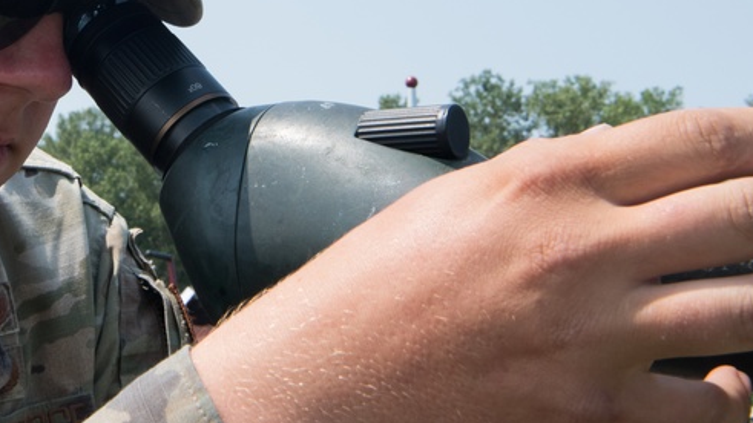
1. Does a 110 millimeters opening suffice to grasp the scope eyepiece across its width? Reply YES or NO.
YES
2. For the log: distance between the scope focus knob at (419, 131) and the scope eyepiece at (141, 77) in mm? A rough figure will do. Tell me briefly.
I'd say 151 millimeters.
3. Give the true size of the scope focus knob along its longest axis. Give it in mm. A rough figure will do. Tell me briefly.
Looks like 43 millimeters.
